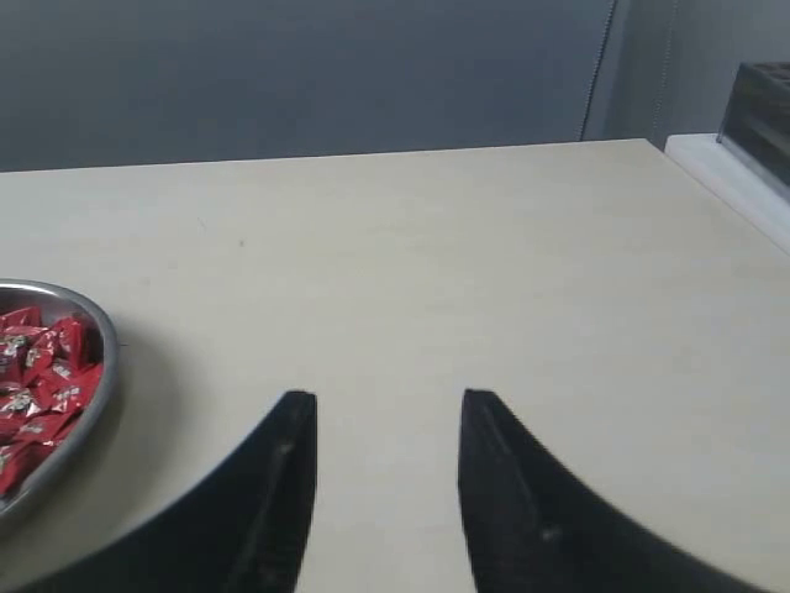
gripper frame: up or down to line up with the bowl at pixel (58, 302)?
Down
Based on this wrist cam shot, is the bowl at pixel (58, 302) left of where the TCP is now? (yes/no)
Yes
